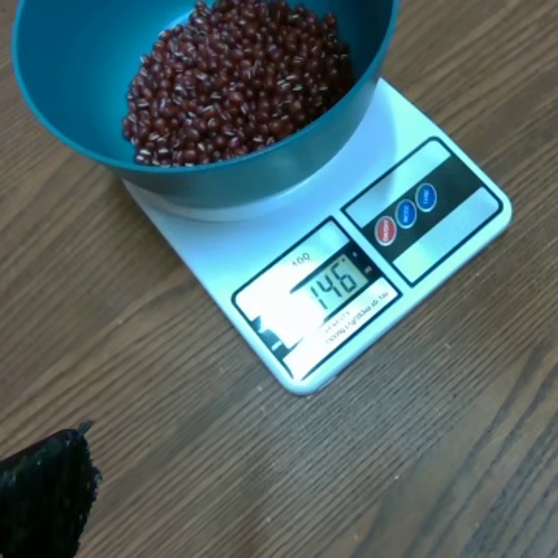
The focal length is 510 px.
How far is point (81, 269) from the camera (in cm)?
28.7
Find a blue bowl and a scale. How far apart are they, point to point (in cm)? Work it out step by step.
Blue bowl: at (81, 39), depth ≈ 24.9 cm
Scale: at (316, 261), depth ≈ 25.7 cm
Difference across the image ≈ 16.0 cm
Depth difference = 25.7 - 24.9 = 0.8 cm
Straight-line distance = √(difference across the image² + depth difference²) = √(16.0² + 0.8²) = 16.0 cm
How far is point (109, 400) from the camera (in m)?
0.260
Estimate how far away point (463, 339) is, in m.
0.257
